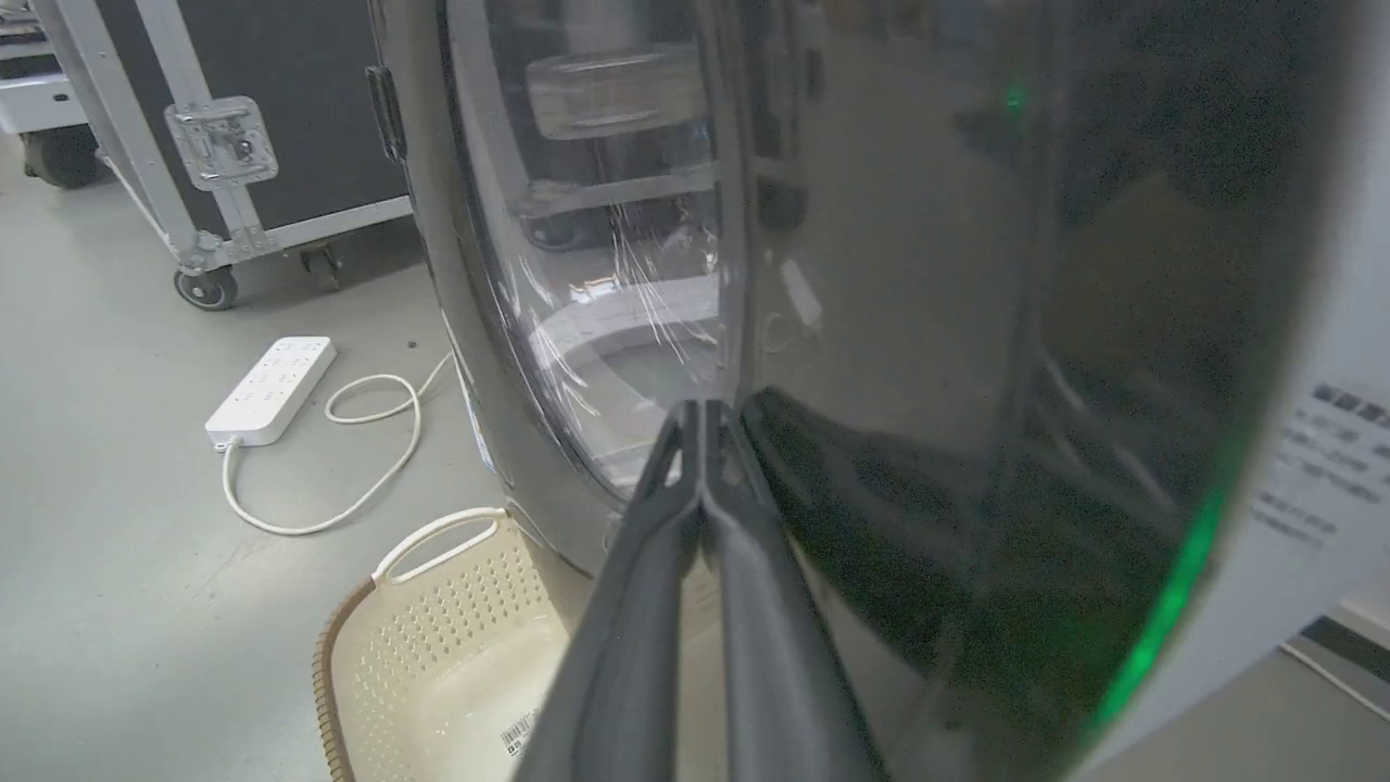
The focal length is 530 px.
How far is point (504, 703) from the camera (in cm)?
50.4
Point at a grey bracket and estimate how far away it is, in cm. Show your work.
Pixel: (219, 126)
Endpoints: (208, 103), (237, 184)
Size in the image = √((237 - 208)² + (184 - 103)²) = 86 px
True size ≈ 12.2 cm
Distance from the camera = focal length × true size / size in the image = 530 × 12.2 / 86 = 75.2 cm
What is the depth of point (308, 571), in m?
0.602
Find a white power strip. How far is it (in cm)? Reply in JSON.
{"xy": [253, 416], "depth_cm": 75.6}
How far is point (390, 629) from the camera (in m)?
0.458
